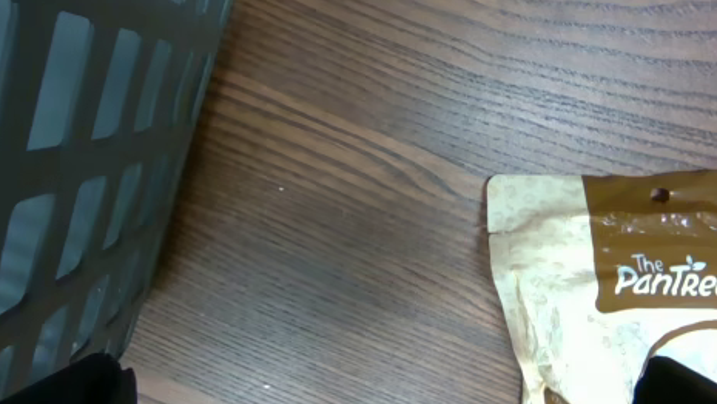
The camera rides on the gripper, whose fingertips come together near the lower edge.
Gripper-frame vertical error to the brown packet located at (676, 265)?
down: 4.6cm

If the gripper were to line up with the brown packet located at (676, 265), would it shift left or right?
right

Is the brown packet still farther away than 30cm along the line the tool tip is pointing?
no

